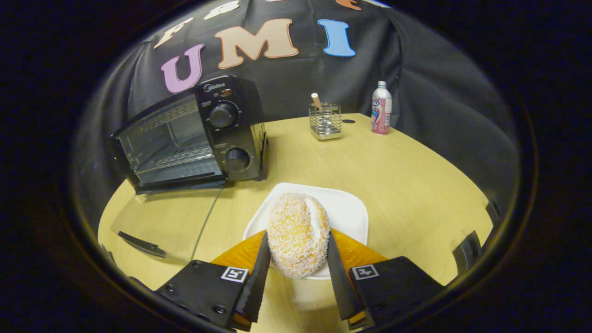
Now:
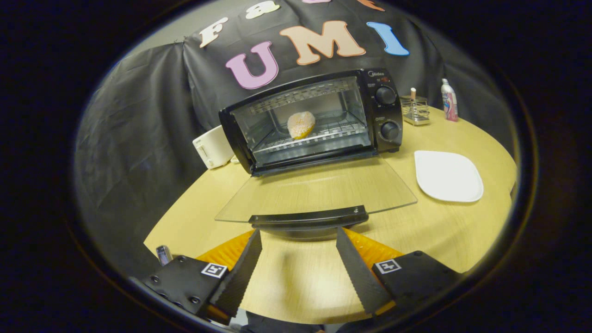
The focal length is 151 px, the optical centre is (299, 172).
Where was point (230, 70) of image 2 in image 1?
[162, 74]
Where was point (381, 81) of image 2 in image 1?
[219, 95]
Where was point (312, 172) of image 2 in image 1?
[173, 197]
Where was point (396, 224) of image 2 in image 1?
hidden
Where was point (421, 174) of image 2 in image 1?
[262, 217]
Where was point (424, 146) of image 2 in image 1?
[305, 173]
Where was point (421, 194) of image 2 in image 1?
hidden
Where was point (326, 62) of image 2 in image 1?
[250, 65]
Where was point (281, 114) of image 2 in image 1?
[176, 127]
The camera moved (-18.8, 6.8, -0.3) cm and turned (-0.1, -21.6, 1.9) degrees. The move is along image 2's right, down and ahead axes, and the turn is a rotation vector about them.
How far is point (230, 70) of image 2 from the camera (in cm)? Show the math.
Match in image 1: (162, 74)
Lens distortion: too large to triangulate
Depth ~ 62.2 cm
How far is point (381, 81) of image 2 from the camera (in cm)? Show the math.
Match in image 1: (219, 95)
Lens distortion: too large to triangulate
Depth ~ 18.9 cm
